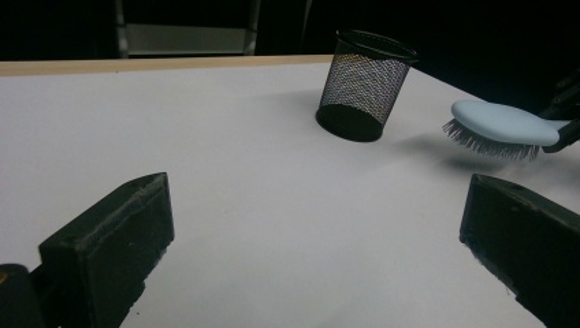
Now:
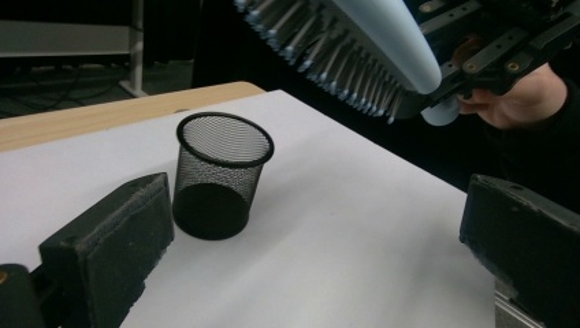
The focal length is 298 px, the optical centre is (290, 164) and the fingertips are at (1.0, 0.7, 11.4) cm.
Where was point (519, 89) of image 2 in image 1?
out of view
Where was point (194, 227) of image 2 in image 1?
[335, 127]
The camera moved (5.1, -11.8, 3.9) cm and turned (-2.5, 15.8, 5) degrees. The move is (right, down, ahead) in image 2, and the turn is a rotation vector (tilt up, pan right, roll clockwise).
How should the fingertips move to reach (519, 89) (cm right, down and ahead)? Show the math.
Same point in image 1: out of view, so can't triangulate
Depth ≈ 20.7 cm
Right of the camera ≈ 16.1 cm
Down from the camera ≈ -5.3 cm
Offset = (right, down, depth) − fingertips = (16.1, -5.3, 20.7) − (1.0, 0.7, 11.4) = (15.1, -6.0, 9.3) cm
Would closing now pinch that exact spot? no
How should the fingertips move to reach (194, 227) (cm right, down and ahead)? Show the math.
Same point in image 1: (335, 127)
Lens distortion: small
With the camera's turn undone = (335, 127) rotated by (2.5, -15.8, -5) degrees = (248, 114)
Disparity in y = 114 − 227 = -113 px
Pixels from centre = 114 − 164 = -50 px
Depth = (focal length × move down − pixels from centre × move ahead) / disparity = (298 × (-11.8) − (-50) × 3.9) / (-113) = (-3516.4 − (-195)) / (-113) = -3321.4 / (-113) = 29.4 cm
Right of the camera = (x − centre x) × depth / focal length = (194 − 290) × 29.4 / 298 = -9.5 cm
Down from the camera = (y − centre y) × depth / focal length = (227 − 164) × 29.4 / 298 = 6.2 cm
Offset = (right, down, depth) − fingertips = (-9.5, 6.2, 29.4) − (1.0, 0.7, 11.4) = (-10.5, 5.5, 18.0) cm
Would closing now pinch that exact spot? no
